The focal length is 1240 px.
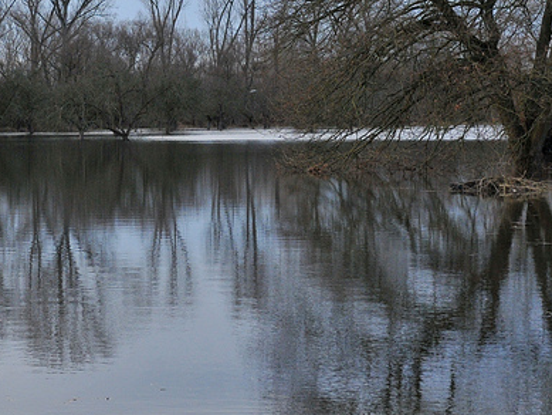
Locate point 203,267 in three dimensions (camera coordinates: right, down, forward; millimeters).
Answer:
(-888, 739, 15195)

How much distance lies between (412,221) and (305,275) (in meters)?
6.75

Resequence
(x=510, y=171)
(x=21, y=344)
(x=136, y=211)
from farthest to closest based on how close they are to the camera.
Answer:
(x=510, y=171) → (x=136, y=211) → (x=21, y=344)

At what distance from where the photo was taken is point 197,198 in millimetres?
25850

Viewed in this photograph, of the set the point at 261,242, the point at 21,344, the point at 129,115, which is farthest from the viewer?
the point at 129,115

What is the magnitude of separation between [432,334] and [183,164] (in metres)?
29.3

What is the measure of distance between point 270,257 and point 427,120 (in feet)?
37.2

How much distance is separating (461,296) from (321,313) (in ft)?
5.78

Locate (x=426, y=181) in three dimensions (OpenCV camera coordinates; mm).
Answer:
(3635, -653, 30799)

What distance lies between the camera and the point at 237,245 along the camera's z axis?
1762 centimetres

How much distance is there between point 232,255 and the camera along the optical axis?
16437mm

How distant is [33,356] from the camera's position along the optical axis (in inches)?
387

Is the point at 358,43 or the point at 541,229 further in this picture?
the point at 358,43

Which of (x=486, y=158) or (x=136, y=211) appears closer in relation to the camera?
(x=136, y=211)

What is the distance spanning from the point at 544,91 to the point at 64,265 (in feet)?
46.3

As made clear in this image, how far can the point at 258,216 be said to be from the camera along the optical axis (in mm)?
21879

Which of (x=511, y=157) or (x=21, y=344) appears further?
(x=511, y=157)

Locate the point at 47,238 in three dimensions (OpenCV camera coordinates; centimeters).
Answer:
(-339, 46, 1818)

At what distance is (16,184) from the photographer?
2985 cm

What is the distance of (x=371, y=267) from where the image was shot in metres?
15.2

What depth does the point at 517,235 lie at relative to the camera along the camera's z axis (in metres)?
18.6

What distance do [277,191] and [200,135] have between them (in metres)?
46.1

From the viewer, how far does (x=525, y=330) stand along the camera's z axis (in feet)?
36.2
